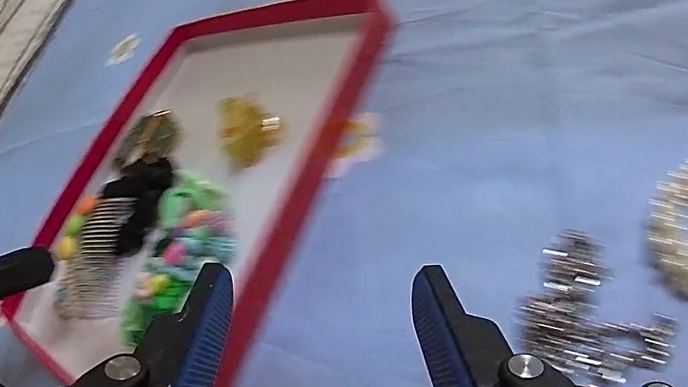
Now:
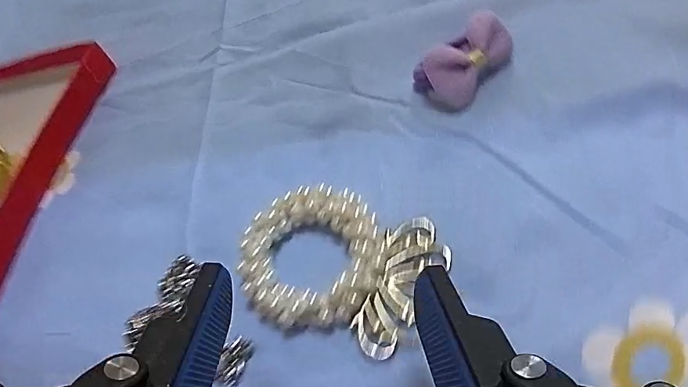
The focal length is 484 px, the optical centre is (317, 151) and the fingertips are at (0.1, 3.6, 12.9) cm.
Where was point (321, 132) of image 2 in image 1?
[686, 108]
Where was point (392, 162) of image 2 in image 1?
out of view
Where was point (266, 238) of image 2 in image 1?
[678, 211]
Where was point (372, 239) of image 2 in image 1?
out of view
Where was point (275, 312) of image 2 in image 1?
out of view
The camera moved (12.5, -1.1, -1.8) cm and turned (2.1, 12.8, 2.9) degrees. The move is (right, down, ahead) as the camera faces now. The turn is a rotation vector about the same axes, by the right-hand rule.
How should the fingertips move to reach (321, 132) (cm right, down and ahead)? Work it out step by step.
Match in image 1: (686, 108)
Lens distortion: too large to triangulate
Estimated depth: about 22.7 cm
Right of the camera = (x - centre x) * depth / focal length = (321 - 317) * 22.7 / 484 = 0.2 cm
Down from the camera = (y - centre y) * depth / focal length = (132 - 151) * 22.7 / 484 = -0.9 cm
Offset = (right, down, depth) - fingertips = (0.2, -0.9, 22.7) - (0.1, 3.6, 12.9) = (0.1, -4.5, 9.8) cm
Is that point where the fingertips would close? no
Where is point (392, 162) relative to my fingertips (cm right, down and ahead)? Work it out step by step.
Match in image 1: out of view, so can't triangulate
Estimated depth: about 20.4 cm
Right of the camera = (x - centre x) * depth / focal length = (392 - 317) * 20.4 / 484 = 3.2 cm
Down from the camera = (y - centre y) * depth / focal length = (162 - 151) * 20.4 / 484 = 0.5 cm
Offset = (right, down, depth) - fingertips = (3.2, 0.5, 20.4) - (0.1, 3.6, 12.9) = (3.1, -3.1, 7.5) cm
Is that point where the fingertips would close? no
